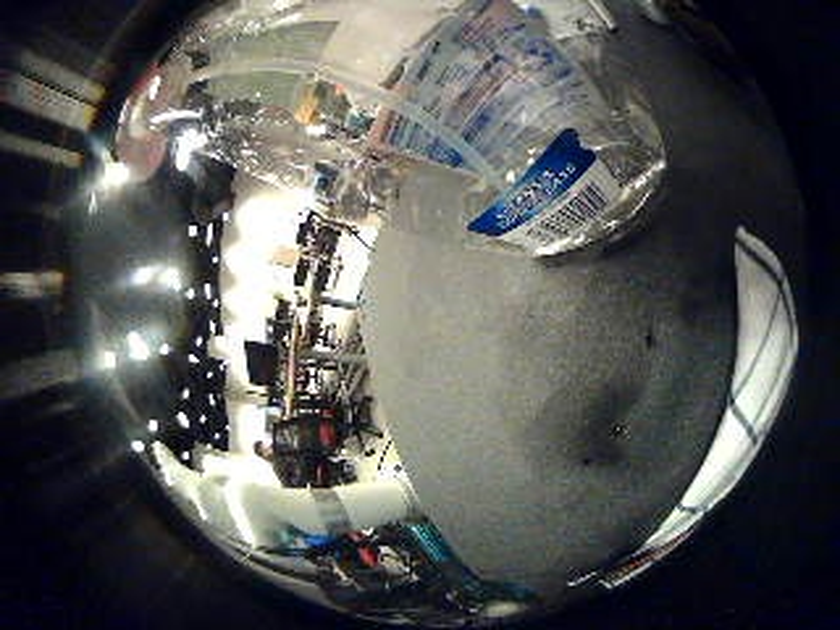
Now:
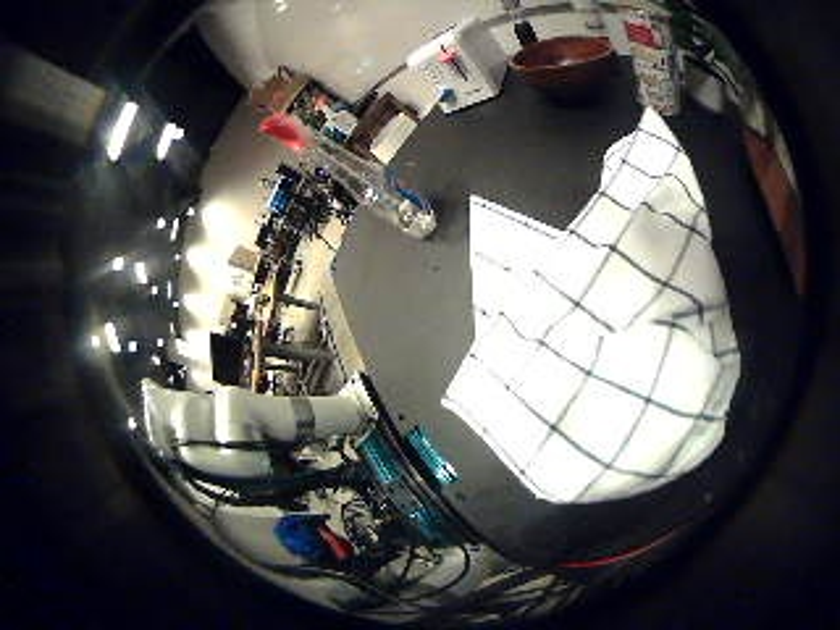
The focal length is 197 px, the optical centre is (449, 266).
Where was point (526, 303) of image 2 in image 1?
out of view
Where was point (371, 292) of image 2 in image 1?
[423, 395]
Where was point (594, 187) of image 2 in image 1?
out of view
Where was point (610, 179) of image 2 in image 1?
out of view
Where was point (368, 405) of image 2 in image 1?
[420, 505]
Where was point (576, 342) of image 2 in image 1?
out of view
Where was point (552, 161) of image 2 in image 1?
out of view
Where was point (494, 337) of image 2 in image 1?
out of view
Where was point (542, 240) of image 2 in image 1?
out of view
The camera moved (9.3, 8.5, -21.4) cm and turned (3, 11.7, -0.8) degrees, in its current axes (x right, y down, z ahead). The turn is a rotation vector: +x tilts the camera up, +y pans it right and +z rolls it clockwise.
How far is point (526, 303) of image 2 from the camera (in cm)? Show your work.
Same point in image 1: out of view, so can't triangulate
Depth by eye ≈ 17.8 cm
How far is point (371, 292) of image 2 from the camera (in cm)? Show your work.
Same point in image 1: (423, 395)
Lens distortion: too large to triangulate
Depth by eye ≈ 37.1 cm
